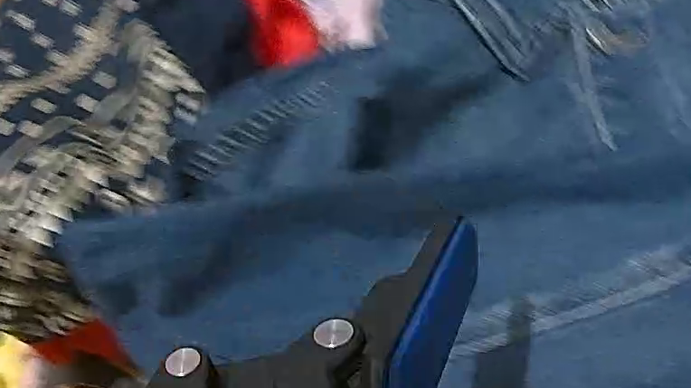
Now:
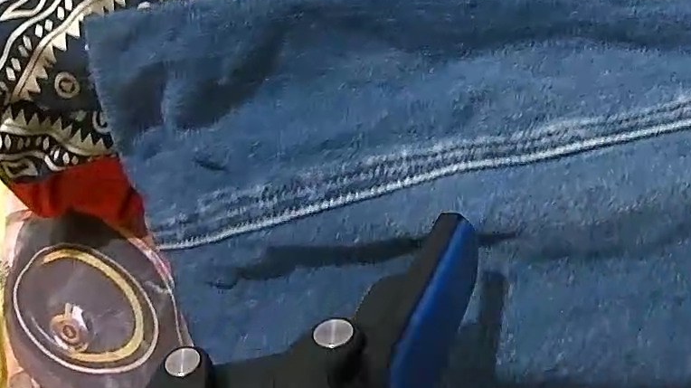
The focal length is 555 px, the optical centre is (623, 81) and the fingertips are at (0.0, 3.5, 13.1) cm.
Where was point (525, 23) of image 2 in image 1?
[475, 199]
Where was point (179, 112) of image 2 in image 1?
[159, 303]
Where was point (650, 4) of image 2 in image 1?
[604, 154]
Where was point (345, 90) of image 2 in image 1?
[309, 278]
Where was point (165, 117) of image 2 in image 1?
[147, 305]
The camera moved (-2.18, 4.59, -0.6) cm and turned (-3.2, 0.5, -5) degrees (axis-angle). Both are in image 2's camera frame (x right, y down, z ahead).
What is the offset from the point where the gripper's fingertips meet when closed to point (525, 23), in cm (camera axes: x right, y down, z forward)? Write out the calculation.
Match in image 1: (475, 199)
Lens distortion: small
With the camera's turn undone = (475, 199) rotated by (3.2, -0.5, 5) degrees = (463, 154)
Parallax in y = 154 - 23 = 131 px
Pixels from centre = 154 - 81 = 73 px
Depth = (focal length * move down - pixels from centre * move ahead) / parallax = (555 * 4.59 - 73 * (-0.6)) / 131 = (2547.45 - (-43.8)) / 131 = 2591.25 / 131 = 19.8 cm
Right of the camera = (x - centre x) * depth / focal length = (525 - 623) * 19.8 / 555 = -3.5 cm
Down from the camera = (y - centre y) * depth / focal length = (23 - 81) * 19.8 / 555 = -2.1 cm
Offset = (right, down, depth) - fingertips = (-3.5, -2.1, 19.8) - (0.0, 3.5, 13.1) = (-3.5, -5.6, 6.7) cm
Between the fingers? no
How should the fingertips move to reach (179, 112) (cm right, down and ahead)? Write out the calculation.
Match in image 1: (159, 303)
Lens distortion: too large to triangulate
Depth ~ 13.7 cm
Right of the camera ~ -14.4 cm
Down from the camera ~ 1.0 cm
Offset = (right, down, depth) - fingertips = (-14.4, 1.0, 13.7) - (0.0, 3.5, 13.1) = (-14.4, -2.5, 0.6) cm
Between the fingers? no
